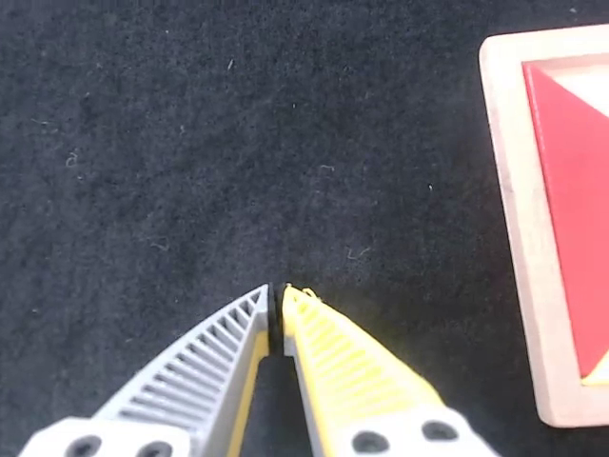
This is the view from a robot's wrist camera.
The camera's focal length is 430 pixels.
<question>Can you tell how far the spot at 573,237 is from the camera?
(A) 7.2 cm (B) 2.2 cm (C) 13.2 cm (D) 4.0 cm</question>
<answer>C</answer>
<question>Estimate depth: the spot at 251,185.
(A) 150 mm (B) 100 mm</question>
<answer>A</answer>
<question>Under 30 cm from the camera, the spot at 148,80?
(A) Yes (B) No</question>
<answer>A</answer>
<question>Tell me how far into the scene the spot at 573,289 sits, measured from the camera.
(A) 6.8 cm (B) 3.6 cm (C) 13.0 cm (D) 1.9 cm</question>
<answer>C</answer>
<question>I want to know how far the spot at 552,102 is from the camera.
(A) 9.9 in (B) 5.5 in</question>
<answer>B</answer>
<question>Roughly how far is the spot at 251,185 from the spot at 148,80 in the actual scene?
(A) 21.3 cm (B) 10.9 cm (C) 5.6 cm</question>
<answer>C</answer>
